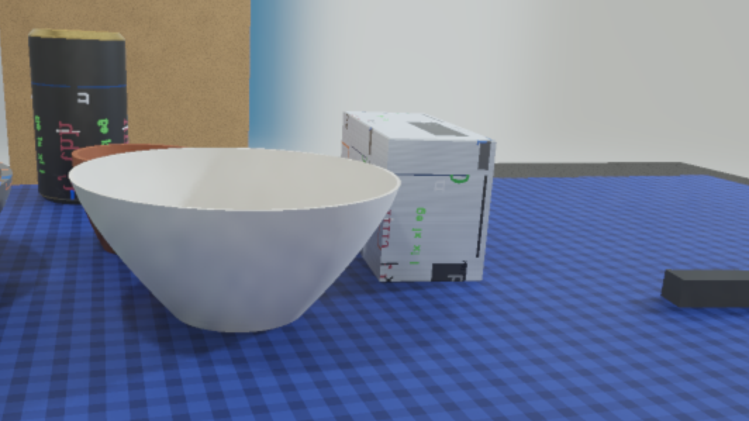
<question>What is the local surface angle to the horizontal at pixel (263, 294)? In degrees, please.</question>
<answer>54 degrees</answer>
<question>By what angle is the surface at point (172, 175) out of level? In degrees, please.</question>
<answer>63 degrees</answer>
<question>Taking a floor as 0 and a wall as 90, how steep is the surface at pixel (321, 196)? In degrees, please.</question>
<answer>59 degrees</answer>
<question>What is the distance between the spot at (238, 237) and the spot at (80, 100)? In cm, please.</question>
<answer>29 cm</answer>
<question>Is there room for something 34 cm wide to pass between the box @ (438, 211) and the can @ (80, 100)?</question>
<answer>Nope</answer>
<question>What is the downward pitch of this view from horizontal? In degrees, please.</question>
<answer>13 degrees</answer>
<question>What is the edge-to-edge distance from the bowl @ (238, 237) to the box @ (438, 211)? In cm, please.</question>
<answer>1 cm</answer>
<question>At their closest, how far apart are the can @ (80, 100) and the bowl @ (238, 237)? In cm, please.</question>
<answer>16 cm</answer>
